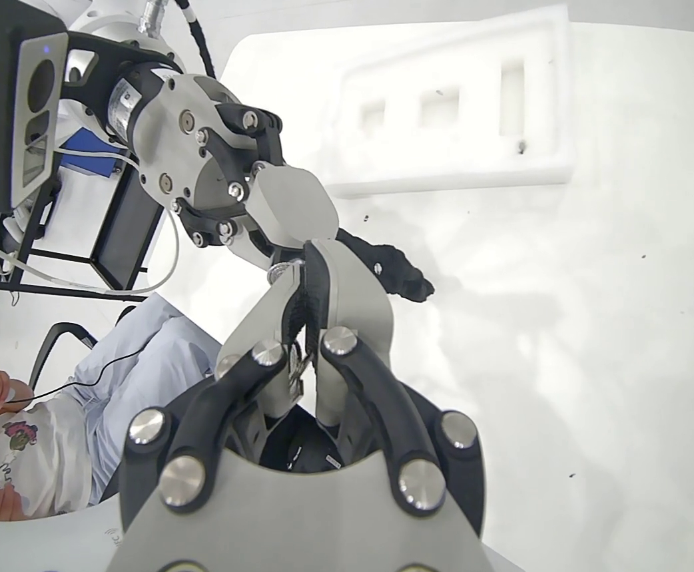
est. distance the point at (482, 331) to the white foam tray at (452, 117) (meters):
0.268
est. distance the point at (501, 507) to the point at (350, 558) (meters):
0.397
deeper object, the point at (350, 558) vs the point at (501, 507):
point at (501, 507)
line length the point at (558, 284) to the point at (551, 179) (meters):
0.114
